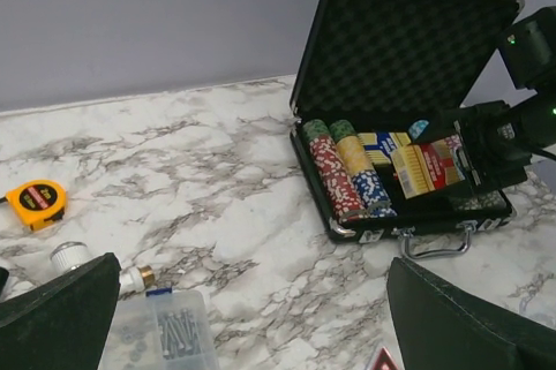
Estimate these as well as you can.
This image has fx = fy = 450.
Should the hand be moved left or right to match up with the yellow tape measure seen at (x=39, y=201)? -> left
From the fingertips, how far forward (along the gripper axis) is the yellow tape measure seen at (x=39, y=201) (millimeters)? -> 256
